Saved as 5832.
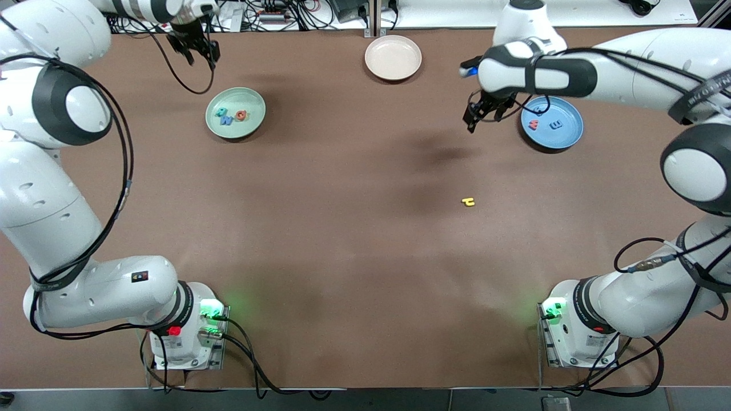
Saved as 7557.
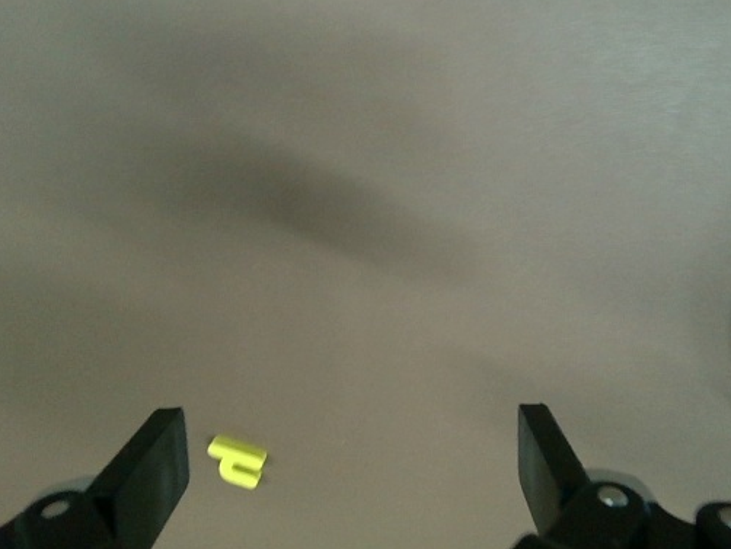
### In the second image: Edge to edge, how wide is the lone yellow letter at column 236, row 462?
The width of the lone yellow letter at column 236, row 462 is 3.4cm.

